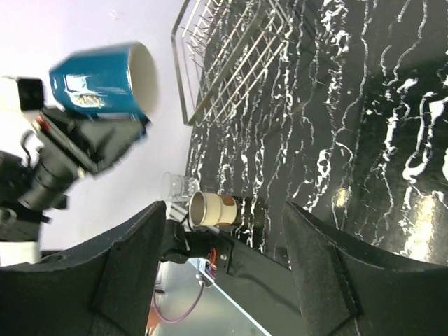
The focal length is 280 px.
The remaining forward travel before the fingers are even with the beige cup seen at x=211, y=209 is 0.227 m.
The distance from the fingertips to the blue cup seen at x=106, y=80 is 0.220 m.
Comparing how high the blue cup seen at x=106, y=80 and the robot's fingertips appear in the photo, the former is higher.
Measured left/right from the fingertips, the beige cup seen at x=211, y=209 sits 0.030 m left.
